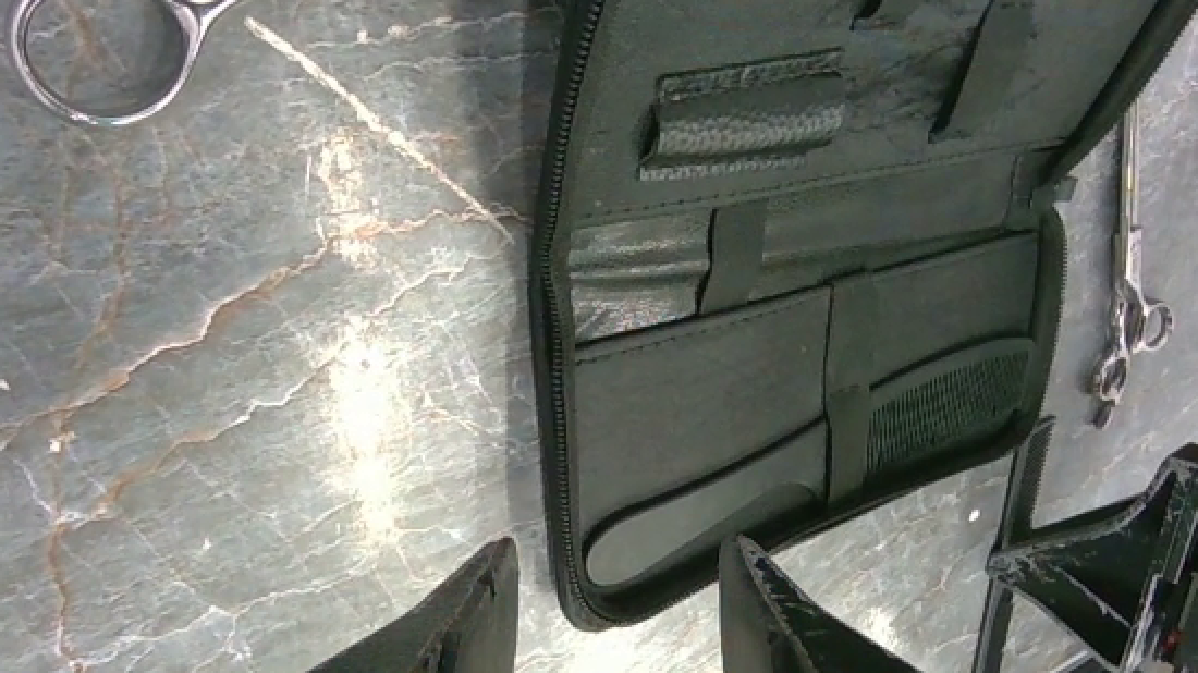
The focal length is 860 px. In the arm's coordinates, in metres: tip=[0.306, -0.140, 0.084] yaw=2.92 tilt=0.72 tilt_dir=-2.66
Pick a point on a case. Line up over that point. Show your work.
Case: at (931, 336)
Spot straight below the gripper: (441, 411)
Error right in the image ≈ 0.178 m
Error up in the image ≈ -0.011 m (measured parallel to the ground, though from here the point appears above the landing spot)
Image right, in the arm's axes = (cos(yaw), sin(yaw)) = (cos(2.92), sin(2.92)) = (-0.976, 0.220)
Image up, in the arm's axes = (-sin(yaw), cos(yaw)) = (-0.220, -0.976)
Move = error right · image right + error up · image up = 0.178 · (-0.976, 0.220) + (-0.011) · (-0.220, -0.976) = (-0.171, 0.050) m
New position = tip + move = (0.306, -0.140) + (-0.171, 0.050) = (0.135, -0.090) m
Length of the move = √((-0.171)² + 0.050²) = 0.178 m
Lined up already (within 0.02 m)? 0.178 ≥ 0.02, so no
